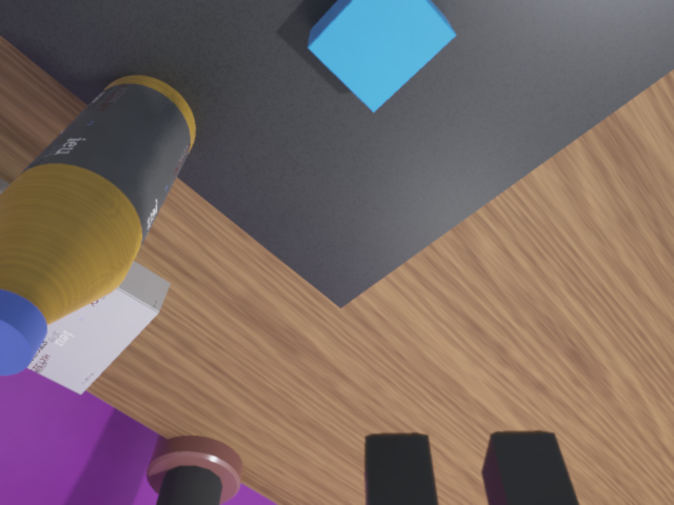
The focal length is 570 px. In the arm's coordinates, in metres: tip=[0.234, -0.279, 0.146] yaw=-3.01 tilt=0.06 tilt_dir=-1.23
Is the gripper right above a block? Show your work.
Block: pixel (378, 43)
Spot straight below the gripper: (386, 79)
Offset right in the image ~ -0.005 m
Offset up in the image ~ 0.019 m
Image right, in the arm's axes = (cos(yaw), sin(yaw)) = (cos(-3.01), sin(-3.01)) = (-0.991, -0.131)
Image up, in the arm's axes = (-sin(yaw), cos(yaw)) = (0.131, -0.991)
Move = offset right * image right + offset up * image up = -0.005 * (-0.991, -0.131) + 0.019 * (0.131, -0.991) = (0.007, -0.018) m
Target = tip + move = (0.234, -0.279) + (0.007, -0.018) = (0.241, -0.297) m
Distance to move = sqrt(0.007**2 + (-0.018)**2) = 0.019 m
Lined up (within 0.02 m)? 0.019 < 0.02, so yes
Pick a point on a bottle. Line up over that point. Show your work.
Bottle: pixel (86, 208)
Spot straight below the gripper: (386, 79)
Offset right in the image ~ -0.127 m
Offset up in the image ~ -0.016 m
Image right, in the arm's axes = (cos(yaw), sin(yaw)) = (cos(-3.01), sin(-3.01)) = (-0.991, -0.131)
Image up, in the arm's axes = (-sin(yaw), cos(yaw)) = (0.131, -0.991)
Move = offset right * image right + offset up * image up = -0.127 * (-0.991, -0.131) + (-0.016) * (0.131, -0.991) = (0.124, 0.032) m
Target = tip + move = (0.234, -0.279) + (0.124, 0.032) = (0.358, -0.247) m
Distance to move = sqrt(0.124**2 + 0.032**2) = 0.128 m
Lined up before the move (within 0.02 m)? 0.128 >= 0.02, so no
